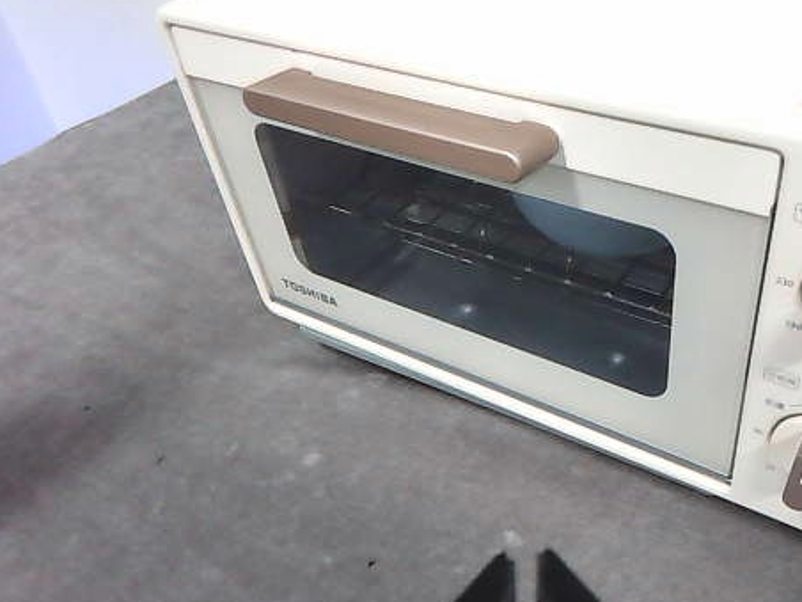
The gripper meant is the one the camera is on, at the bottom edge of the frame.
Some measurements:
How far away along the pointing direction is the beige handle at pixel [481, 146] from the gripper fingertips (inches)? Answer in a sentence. The remaining forward travel before the fingers are even with the beige handle at pixel [481, 146] is 7.3 inches.
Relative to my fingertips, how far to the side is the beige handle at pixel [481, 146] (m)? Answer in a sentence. The left-right offset of the beige handle at pixel [481, 146] with respect to the end effector is 0.014 metres left.
